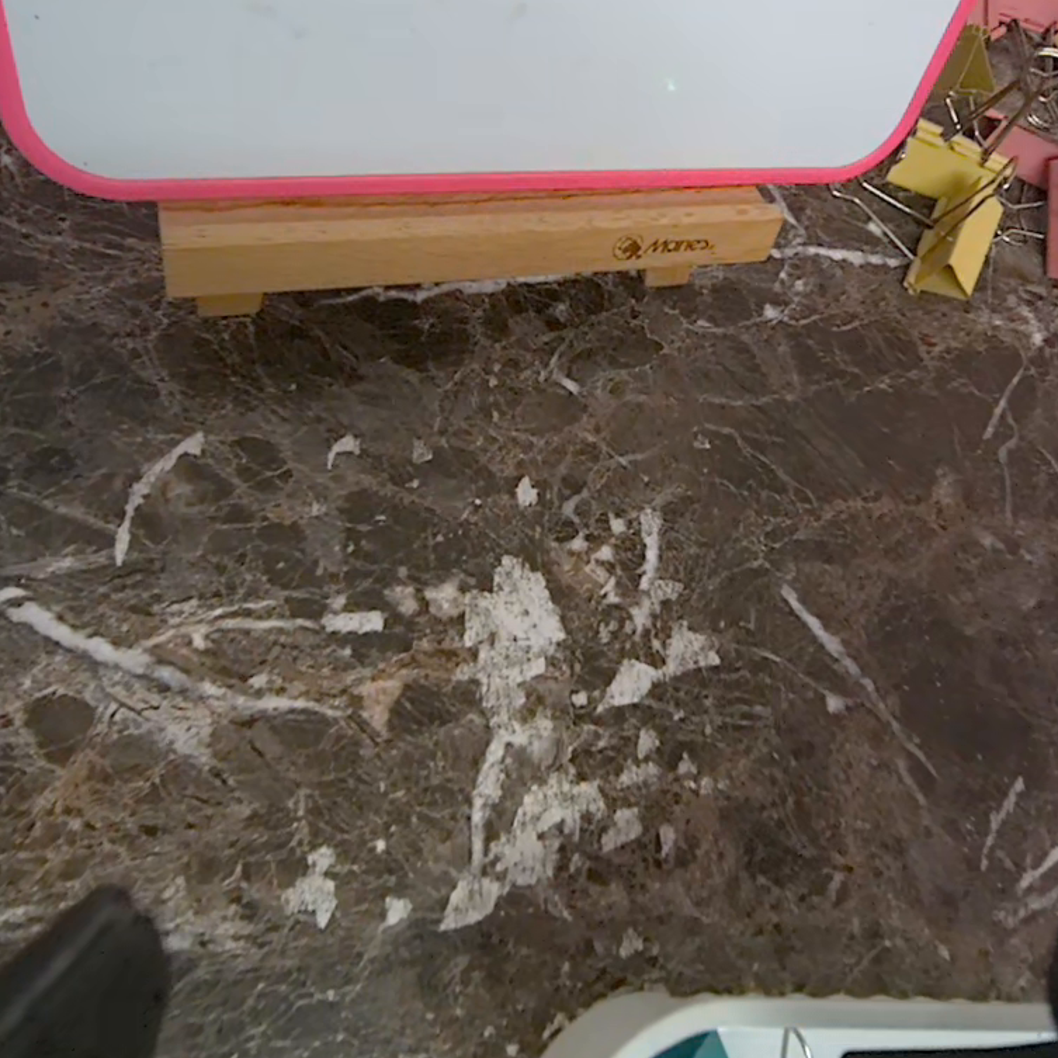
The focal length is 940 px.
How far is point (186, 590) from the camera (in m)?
0.273
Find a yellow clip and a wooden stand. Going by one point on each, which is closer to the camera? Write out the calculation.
Yellow clip: at (961, 238), depth ≈ 39.4 cm
Wooden stand: at (239, 249), depth ≈ 24.8 cm
Comparison: 24.8 < 39.4
Answer: wooden stand
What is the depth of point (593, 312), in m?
0.347
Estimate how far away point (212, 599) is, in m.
0.275
